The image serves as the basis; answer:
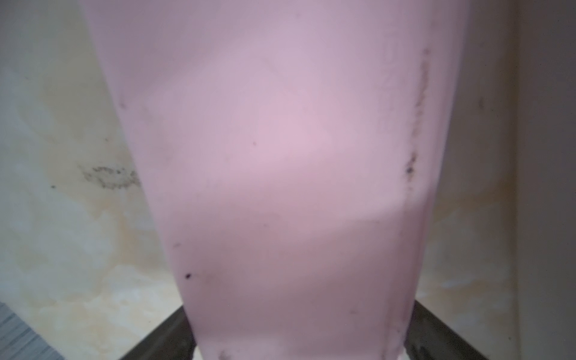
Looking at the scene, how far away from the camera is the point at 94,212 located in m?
0.093

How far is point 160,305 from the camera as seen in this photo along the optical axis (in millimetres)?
113

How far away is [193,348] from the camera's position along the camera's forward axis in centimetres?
8.5

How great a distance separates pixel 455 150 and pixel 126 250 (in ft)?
0.510

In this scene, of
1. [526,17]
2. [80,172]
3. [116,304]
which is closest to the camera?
[526,17]

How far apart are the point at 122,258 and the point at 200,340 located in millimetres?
61

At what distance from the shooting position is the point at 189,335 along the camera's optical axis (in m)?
0.082

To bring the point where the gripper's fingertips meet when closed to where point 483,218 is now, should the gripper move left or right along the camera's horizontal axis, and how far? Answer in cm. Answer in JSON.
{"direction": "right", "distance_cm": 8.5}

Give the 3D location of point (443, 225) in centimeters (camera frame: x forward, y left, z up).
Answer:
(9.2, -6.8, -1.5)

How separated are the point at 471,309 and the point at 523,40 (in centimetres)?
11.8

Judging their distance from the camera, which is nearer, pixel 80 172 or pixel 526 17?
pixel 526 17

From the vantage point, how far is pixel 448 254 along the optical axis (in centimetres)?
9.8

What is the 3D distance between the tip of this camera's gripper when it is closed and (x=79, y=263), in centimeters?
11.3

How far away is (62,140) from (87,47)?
0.038 meters

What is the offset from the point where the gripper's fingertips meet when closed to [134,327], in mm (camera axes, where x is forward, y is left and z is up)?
(25, 96, -26)

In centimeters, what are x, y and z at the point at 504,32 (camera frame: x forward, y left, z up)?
(6.6, -6.9, 4.9)

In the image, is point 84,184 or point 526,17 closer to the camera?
point 526,17

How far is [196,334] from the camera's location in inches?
2.96

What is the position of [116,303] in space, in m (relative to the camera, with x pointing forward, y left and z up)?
(0.113, 0.101, -0.060)

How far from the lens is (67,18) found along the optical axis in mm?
69

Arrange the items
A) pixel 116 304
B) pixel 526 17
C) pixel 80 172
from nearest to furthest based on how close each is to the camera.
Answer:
pixel 526 17, pixel 80 172, pixel 116 304

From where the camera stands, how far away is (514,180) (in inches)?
3.31

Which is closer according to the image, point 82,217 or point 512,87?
point 512,87

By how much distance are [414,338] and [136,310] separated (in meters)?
0.142

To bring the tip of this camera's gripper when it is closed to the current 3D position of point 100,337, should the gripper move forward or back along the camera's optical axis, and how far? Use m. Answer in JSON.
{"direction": "forward", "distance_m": 0.029}

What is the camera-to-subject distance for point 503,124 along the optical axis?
0.076m

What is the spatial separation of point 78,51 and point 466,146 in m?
0.148
